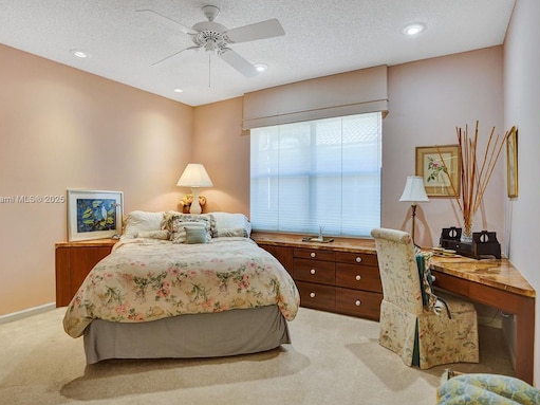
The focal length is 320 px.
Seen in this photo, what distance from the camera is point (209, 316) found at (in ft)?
7.96

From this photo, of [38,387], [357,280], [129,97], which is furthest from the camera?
[129,97]

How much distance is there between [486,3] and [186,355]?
3376 millimetres

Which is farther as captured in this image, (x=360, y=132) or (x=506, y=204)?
(x=360, y=132)

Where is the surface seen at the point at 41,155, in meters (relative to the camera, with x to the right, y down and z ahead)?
(-2.36, -0.48, 3.31)

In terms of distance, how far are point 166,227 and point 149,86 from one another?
6.07ft

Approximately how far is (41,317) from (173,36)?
118 inches

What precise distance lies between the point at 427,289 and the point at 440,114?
73.5 inches

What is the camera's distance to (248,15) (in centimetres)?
251

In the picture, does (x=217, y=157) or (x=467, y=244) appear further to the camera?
(x=217, y=157)

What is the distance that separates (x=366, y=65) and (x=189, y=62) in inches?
74.3

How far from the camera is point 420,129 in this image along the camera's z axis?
3.35 metres

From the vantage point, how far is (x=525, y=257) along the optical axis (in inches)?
78.7

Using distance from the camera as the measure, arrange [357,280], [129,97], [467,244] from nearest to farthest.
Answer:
[467,244] → [357,280] → [129,97]

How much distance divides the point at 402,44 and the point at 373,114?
30.8 inches

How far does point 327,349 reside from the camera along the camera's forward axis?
2.60 meters

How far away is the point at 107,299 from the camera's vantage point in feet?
7.25

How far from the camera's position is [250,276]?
247 cm

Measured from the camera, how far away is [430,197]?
328cm

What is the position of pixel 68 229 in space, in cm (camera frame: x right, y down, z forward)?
(-222, 30, 354)

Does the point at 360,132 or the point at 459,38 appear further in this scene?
the point at 360,132

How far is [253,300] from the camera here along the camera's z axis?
244 centimetres

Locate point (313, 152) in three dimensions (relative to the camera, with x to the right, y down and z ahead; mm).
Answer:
(540, -622, 4039)
